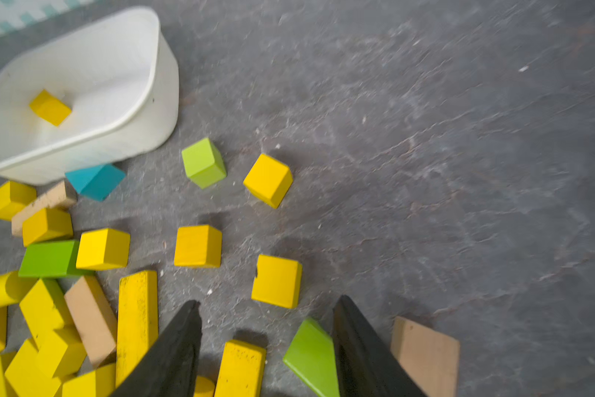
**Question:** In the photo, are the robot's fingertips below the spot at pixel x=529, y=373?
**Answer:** no

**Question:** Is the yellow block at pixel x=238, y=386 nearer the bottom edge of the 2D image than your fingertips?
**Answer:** yes

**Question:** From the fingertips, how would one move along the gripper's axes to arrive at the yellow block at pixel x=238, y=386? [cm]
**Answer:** left by 1.9, down by 11.4, forward by 3.3

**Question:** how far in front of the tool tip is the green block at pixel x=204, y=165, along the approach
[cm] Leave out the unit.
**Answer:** 15.2

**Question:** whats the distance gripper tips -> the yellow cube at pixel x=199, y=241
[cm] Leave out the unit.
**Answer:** 12.6

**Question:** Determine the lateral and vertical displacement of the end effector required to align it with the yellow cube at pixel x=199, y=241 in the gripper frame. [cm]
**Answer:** left by 5.5, down by 5.0

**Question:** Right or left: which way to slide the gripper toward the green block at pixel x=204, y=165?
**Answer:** left

